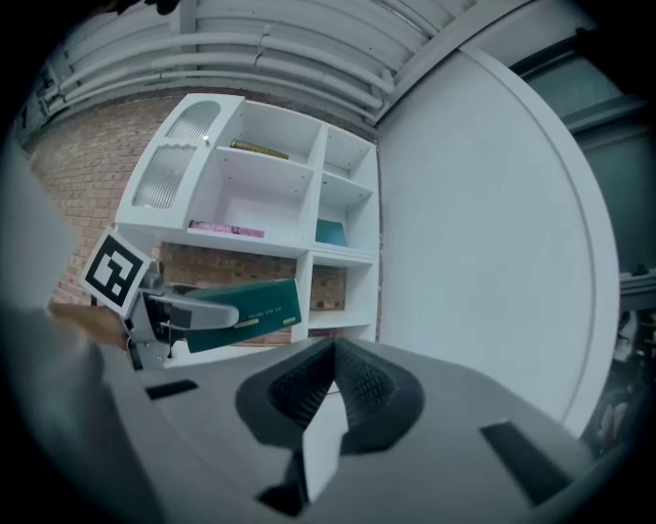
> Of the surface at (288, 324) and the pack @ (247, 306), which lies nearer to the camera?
The pack @ (247, 306).
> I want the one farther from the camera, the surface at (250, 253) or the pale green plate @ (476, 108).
Pale green plate not visible.
